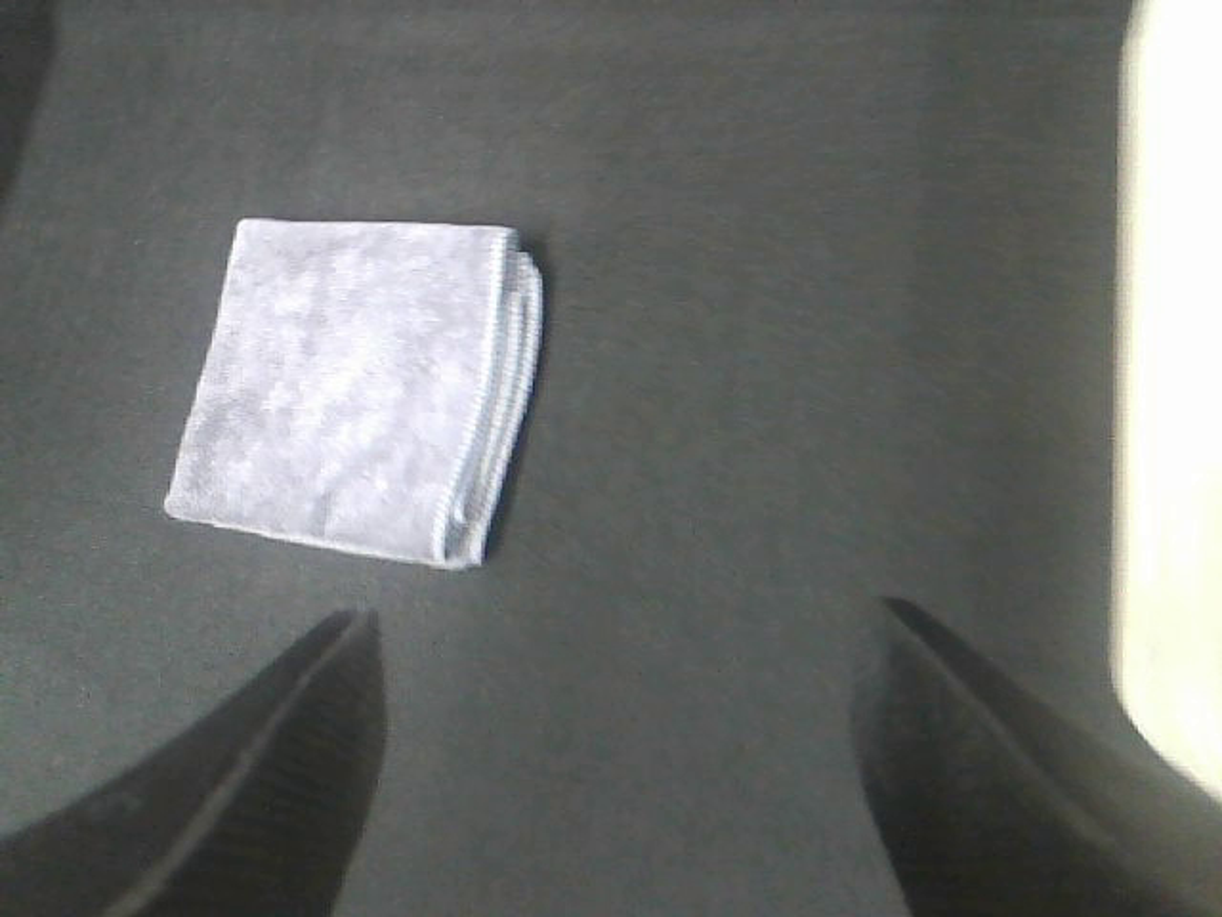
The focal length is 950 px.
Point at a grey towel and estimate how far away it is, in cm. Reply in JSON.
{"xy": [354, 421], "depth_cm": 45.7}
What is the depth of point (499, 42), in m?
0.50
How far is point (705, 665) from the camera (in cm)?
40.4
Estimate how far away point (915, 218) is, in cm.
42.2
